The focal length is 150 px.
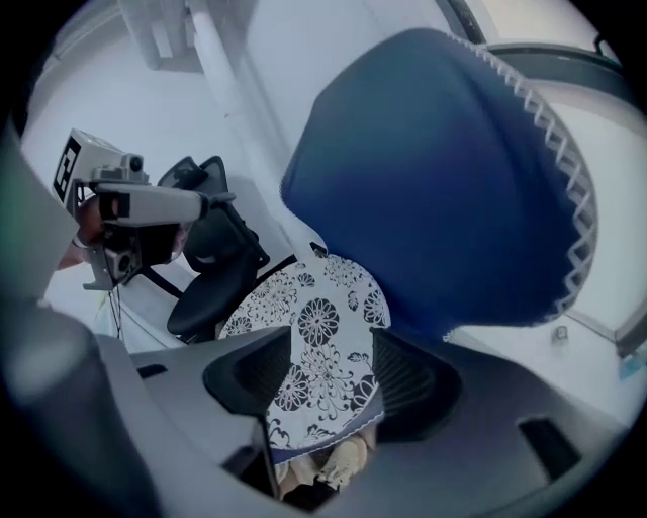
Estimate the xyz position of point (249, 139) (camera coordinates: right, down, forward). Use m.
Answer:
(-0.298, -0.458, 0.464)

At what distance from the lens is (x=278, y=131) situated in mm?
586

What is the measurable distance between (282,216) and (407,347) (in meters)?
0.699

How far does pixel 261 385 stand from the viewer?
60 millimetres

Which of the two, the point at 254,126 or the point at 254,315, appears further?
the point at 254,126

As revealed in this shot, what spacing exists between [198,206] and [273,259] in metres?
0.792

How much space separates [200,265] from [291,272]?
71.2 cm

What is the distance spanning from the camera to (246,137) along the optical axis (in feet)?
1.601

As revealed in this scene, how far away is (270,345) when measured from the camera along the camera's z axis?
6.9 centimetres

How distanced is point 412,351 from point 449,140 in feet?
0.560

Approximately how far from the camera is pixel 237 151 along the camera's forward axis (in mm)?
729

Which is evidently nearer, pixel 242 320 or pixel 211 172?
pixel 242 320

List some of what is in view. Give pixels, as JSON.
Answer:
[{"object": "cushion", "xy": [324, 335]}]

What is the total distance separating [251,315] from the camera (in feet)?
1.055

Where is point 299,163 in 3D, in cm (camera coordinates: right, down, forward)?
(-5.4, -19.2, 27.9)

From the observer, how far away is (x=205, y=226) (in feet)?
2.154

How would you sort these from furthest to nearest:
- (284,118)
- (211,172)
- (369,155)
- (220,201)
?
(211,172) > (284,118) > (220,201) > (369,155)

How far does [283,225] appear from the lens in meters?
0.707
